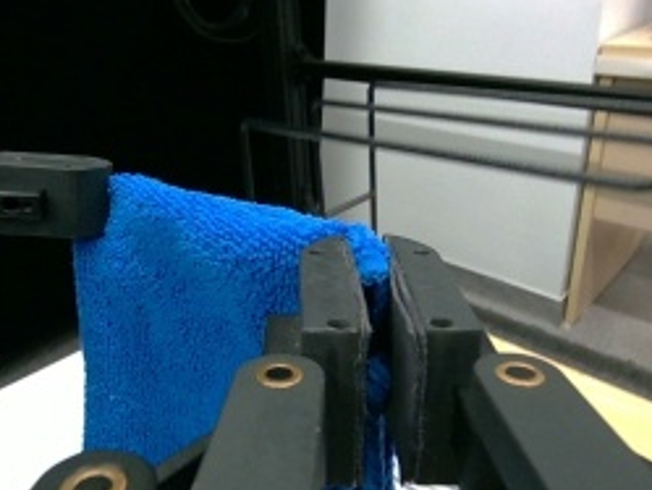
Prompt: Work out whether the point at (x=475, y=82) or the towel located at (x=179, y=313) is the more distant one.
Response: point at (x=475, y=82)

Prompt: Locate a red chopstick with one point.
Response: not in frame

